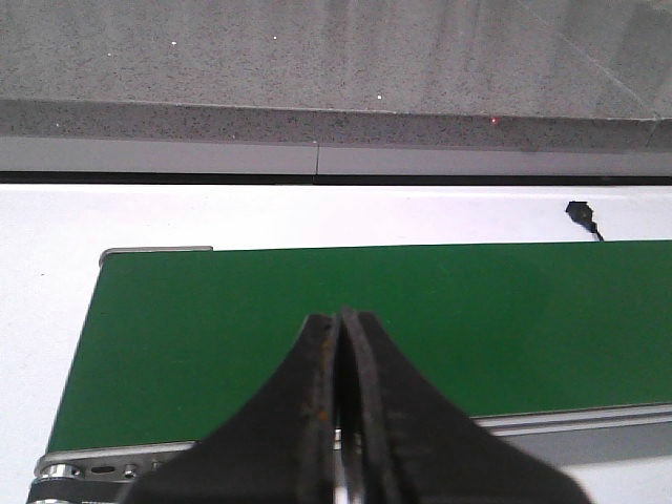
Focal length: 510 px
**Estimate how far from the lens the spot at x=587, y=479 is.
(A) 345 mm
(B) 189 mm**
(A) 345 mm

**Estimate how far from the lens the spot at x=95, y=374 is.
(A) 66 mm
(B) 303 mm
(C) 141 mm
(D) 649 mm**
(B) 303 mm

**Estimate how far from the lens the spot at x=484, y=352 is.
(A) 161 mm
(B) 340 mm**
(B) 340 mm

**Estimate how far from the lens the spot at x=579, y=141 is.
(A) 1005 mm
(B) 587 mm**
(B) 587 mm

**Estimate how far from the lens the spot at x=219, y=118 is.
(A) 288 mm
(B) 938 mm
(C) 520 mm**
(C) 520 mm

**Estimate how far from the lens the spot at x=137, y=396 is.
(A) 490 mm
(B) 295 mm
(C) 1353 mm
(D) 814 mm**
(B) 295 mm

